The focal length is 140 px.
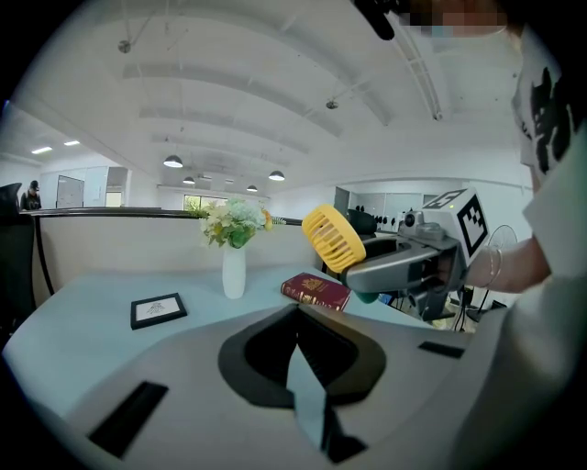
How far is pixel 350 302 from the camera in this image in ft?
1.532

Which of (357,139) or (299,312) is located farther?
(357,139)

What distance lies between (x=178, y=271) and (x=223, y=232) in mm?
416

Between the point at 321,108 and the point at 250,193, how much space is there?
169.31 inches

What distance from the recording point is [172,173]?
4.274 m

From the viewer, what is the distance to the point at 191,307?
32.1 centimetres

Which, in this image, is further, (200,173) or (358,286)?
(200,173)

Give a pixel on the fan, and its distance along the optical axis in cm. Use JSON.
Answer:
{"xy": [333, 237], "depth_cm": 12.0}

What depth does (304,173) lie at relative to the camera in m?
4.508

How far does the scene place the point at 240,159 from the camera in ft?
14.462

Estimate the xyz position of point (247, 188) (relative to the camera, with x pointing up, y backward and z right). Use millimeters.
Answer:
(2021, -5522, -1968)

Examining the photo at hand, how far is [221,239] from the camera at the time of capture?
34.2cm

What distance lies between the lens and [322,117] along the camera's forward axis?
2.709 meters

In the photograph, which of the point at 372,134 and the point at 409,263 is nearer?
the point at 409,263

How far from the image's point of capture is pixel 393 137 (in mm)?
2318

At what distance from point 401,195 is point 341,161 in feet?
7.496

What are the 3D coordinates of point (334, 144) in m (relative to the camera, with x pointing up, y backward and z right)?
(2.678, -3.512, 1.187)

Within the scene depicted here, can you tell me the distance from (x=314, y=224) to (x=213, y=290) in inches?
18.85
